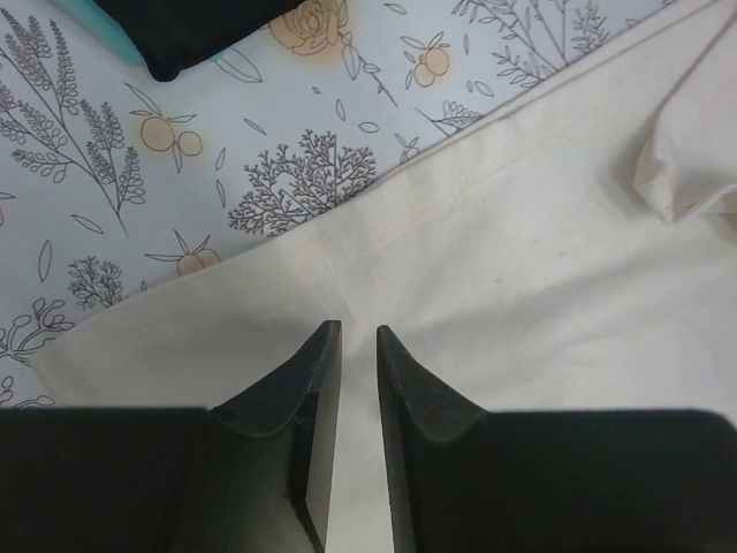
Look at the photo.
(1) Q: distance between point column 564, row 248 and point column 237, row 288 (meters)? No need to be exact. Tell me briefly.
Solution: It comes to 0.14 metres.
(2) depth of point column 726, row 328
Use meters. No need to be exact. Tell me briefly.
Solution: The camera is 0.22 metres from point column 726, row 328.
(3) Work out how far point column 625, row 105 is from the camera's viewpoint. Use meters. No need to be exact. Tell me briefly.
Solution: It's about 0.19 metres away.
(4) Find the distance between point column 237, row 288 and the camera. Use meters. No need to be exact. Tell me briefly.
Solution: 0.16 metres, roughly.
